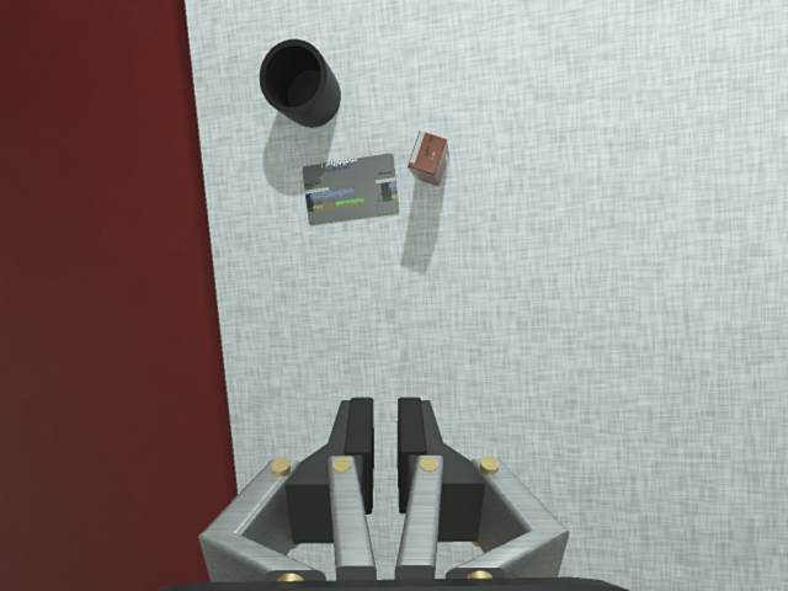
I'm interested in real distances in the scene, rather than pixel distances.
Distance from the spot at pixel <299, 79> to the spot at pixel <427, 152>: 154 millimetres
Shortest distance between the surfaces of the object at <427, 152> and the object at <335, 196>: 17 millimetres
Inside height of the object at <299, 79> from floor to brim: 42 millimetres
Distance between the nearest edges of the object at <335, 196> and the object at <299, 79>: 33 millimetres
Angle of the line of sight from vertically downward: 11 deg
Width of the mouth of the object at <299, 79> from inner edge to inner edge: 48 millimetres
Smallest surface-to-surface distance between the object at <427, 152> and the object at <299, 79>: 86 millimetres
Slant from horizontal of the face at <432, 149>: 0 deg
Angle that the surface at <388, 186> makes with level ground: 0 deg
